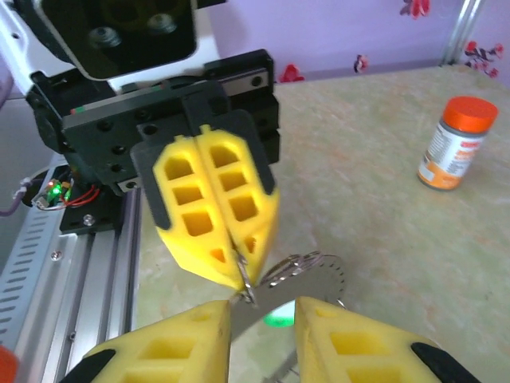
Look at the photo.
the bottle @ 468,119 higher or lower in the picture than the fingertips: higher
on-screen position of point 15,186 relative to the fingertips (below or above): above
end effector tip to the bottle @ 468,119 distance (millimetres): 351
